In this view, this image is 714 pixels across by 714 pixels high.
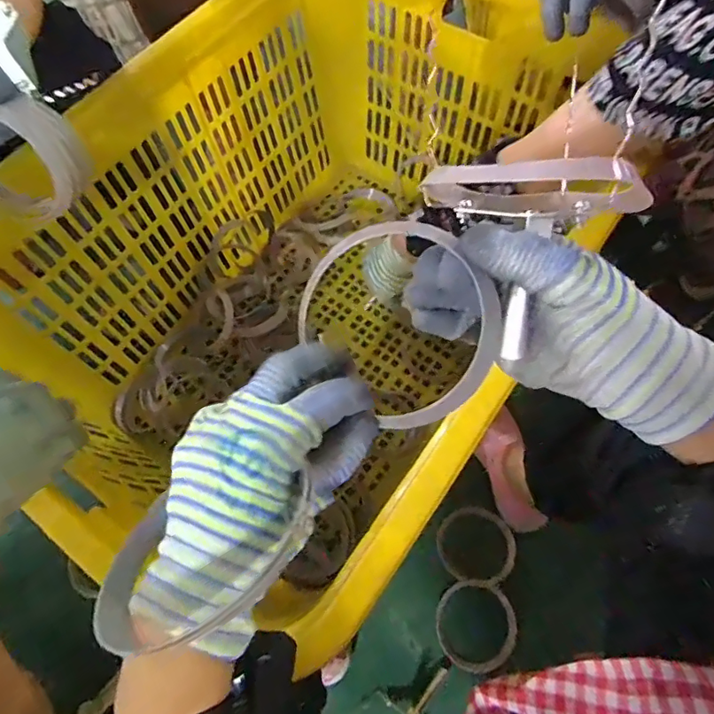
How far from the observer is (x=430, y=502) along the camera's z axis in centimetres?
40.1

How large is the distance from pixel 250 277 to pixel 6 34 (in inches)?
20.54

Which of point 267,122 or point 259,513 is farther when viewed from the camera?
point 267,122

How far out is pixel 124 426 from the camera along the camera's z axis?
81.9 centimetres

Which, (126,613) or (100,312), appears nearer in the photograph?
(126,613)

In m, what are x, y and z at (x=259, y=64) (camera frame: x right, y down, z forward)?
(-0.150, -0.454, 0.770)

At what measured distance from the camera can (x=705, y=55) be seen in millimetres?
392

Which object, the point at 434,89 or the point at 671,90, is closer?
the point at 671,90

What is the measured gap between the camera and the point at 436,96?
0.85 metres

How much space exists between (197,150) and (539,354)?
0.67 meters

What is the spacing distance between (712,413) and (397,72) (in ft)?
2.65

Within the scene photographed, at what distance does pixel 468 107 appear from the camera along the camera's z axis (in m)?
0.82

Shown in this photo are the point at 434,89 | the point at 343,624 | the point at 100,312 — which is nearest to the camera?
the point at 343,624

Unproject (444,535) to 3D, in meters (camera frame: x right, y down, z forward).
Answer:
(0.133, 0.272, 0.758)

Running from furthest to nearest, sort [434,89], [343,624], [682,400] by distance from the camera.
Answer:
[434,89] > [343,624] > [682,400]

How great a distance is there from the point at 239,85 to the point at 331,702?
35.31 inches

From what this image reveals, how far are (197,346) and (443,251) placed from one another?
0.70m

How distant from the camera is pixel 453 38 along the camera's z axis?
2.464 ft

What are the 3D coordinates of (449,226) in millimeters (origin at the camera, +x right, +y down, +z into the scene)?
(50, -71, 269)

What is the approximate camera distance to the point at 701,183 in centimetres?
46.8

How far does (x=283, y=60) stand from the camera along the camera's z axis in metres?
0.81

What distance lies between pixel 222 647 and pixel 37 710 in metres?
0.32

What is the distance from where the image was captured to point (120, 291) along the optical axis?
0.76 metres
